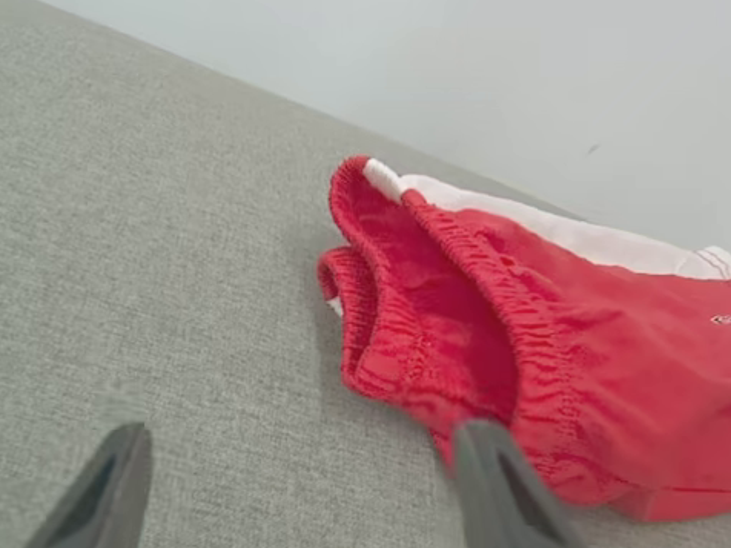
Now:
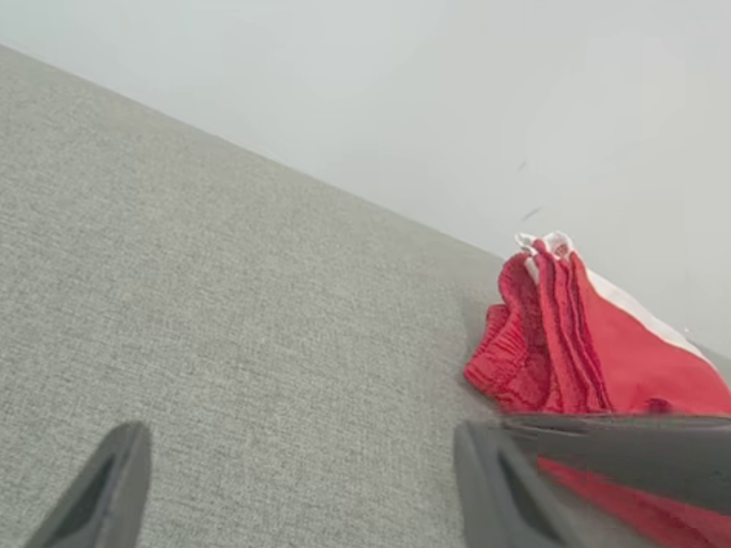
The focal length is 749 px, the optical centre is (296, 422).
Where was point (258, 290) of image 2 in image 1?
[293, 279]
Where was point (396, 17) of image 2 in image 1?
out of view
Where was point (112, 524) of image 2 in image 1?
on the gripper
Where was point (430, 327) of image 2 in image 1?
hidden
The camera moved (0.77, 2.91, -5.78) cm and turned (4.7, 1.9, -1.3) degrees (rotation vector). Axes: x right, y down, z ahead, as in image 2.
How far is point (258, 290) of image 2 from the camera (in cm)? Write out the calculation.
Same point in image 1: (293, 279)
Lens distortion: small
Corrected for the turn = (293, 279) rotated by (-4.7, -1.9, 1.3) degrees = (271, 341)
Disparity in y = 341 − 290 = 51 px
Pixels from centre = 341 − 422 = -81 px
Depth = (focal length × move down − pixels from centre × move ahead) ÷ disparity = (749 × 2.91 − (-81) × (-5.78)) ÷ 51 = (2179.59 − 468.18) ÷ 51 = 1711.41 ÷ 51 = 33.6 cm
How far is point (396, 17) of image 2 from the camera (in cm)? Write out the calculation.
Same point in image 1: out of view, so can't triangulate
Depth ≈ 60.3 cm
